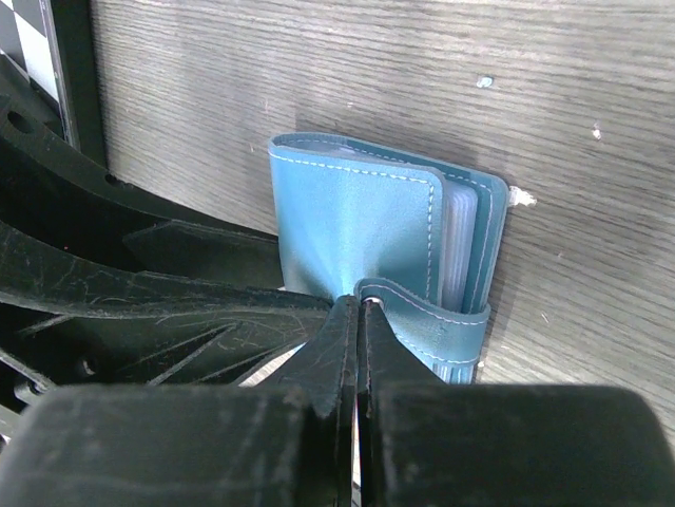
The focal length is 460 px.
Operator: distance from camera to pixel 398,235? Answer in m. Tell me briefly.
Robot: Roughly 0.136 m from the viewpoint.
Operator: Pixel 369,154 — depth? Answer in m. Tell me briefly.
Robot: Approximately 0.151 m.
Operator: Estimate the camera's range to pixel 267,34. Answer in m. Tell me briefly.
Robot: Estimated at 0.166 m.
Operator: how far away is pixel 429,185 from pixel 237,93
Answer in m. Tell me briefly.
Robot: Just about 0.106 m.
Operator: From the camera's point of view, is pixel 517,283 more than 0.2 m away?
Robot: no
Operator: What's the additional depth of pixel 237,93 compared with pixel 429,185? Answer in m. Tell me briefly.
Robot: I'd say 0.067 m.
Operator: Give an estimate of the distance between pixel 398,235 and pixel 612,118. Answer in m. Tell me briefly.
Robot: Somewhere around 0.063 m.
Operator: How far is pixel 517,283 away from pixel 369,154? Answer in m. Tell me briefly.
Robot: roughly 0.063 m
